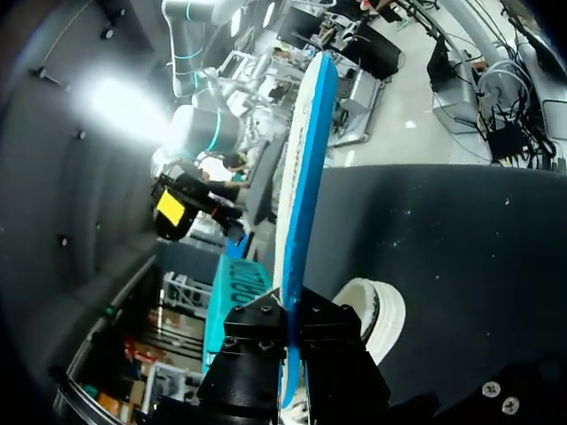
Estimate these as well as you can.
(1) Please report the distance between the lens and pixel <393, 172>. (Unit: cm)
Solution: ~25.7cm.
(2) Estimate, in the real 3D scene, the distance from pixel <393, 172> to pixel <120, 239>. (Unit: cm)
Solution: ~456.5cm.
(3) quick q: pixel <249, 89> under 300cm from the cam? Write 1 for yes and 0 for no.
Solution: 1
